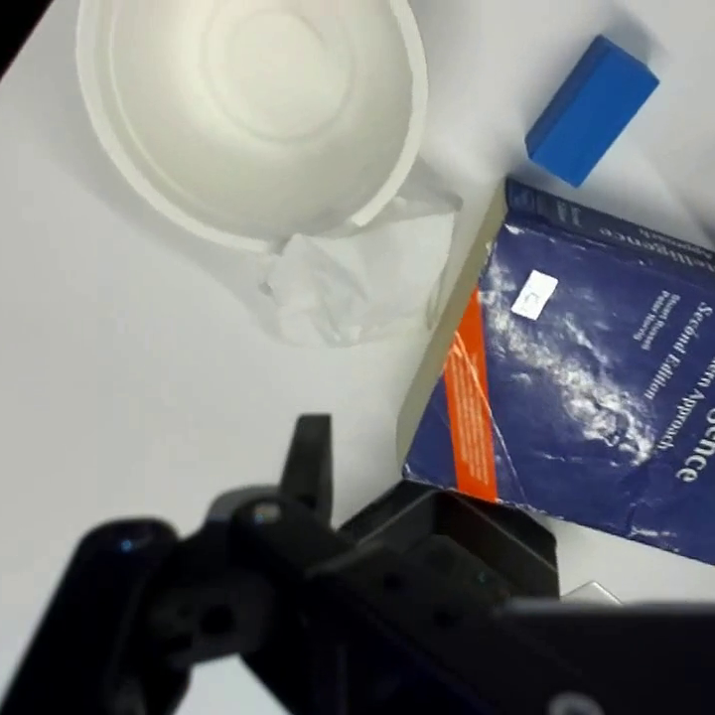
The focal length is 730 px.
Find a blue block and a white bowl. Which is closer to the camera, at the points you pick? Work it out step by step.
Blue block: at (606, 90), depth ≈ 33.4 cm
White bowl: at (257, 95), depth ≈ 37.0 cm
Depths: 33.4 < 37.0
Closer to the camera: blue block
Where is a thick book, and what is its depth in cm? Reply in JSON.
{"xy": [624, 339], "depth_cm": 37.9}
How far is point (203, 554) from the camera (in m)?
0.113
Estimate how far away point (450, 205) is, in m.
0.393
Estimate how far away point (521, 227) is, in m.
0.351
